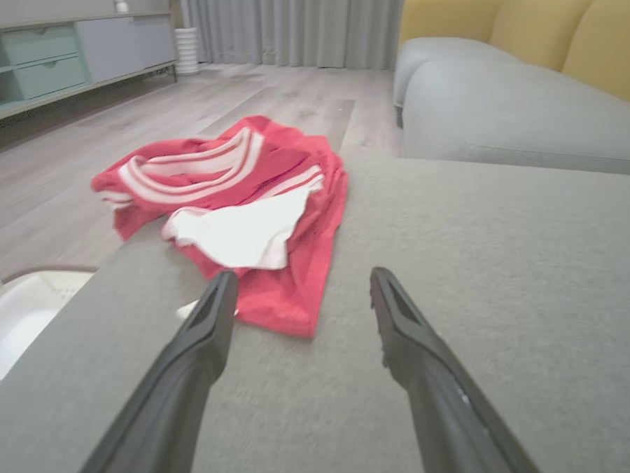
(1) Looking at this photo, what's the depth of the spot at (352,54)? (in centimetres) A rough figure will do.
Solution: 353
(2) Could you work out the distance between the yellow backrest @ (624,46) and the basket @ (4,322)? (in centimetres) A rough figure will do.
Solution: 177
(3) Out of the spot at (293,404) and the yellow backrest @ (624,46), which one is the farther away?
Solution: yellow backrest @ (624,46)
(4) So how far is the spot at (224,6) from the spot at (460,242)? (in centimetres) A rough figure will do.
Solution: 406
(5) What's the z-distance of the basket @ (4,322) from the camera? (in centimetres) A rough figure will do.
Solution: 56
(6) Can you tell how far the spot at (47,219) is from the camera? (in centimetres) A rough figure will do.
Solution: 104
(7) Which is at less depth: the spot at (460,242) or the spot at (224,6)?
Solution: spot at (460,242)
